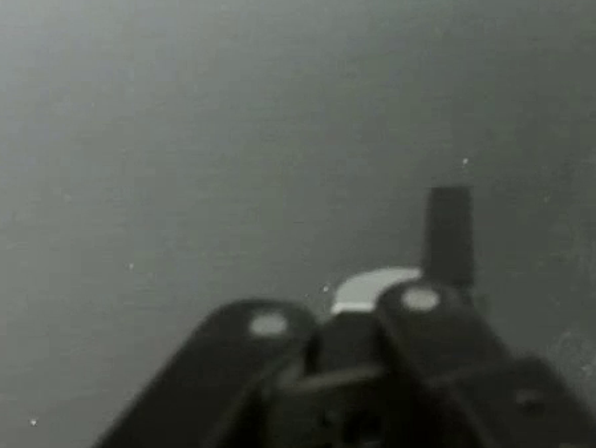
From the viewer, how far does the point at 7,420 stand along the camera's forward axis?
37.6 cm

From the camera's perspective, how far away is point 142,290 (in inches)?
13.51

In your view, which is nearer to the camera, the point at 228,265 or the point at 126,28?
the point at 126,28

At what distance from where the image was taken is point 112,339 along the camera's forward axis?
354 millimetres

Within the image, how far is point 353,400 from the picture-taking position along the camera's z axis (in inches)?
4.64

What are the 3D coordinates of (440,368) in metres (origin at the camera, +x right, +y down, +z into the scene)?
(0.015, 0.016, 0.106)

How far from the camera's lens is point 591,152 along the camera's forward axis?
0.297m

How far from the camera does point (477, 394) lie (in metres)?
0.097

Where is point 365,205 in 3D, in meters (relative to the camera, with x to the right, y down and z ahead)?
(0.022, -0.006, 0.317)

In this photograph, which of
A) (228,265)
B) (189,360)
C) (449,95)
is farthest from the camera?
(228,265)

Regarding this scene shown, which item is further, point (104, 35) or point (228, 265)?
point (228, 265)

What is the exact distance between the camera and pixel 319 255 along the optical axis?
0.328 m

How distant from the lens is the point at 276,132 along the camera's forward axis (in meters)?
0.310

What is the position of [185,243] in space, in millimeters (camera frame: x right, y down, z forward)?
(-36, 6, 333)

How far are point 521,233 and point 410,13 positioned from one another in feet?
0.268

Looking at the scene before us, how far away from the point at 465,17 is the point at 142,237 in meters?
0.129

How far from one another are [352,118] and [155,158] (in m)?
0.064

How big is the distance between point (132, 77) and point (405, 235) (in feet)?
0.325

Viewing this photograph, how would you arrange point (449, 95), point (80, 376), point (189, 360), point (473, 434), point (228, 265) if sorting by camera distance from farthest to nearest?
point (80, 376) > point (228, 265) > point (449, 95) > point (189, 360) > point (473, 434)

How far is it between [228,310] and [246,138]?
0.638 ft

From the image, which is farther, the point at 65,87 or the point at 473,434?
the point at 65,87

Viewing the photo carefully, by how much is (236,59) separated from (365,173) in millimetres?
54

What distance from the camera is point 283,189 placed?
319 millimetres
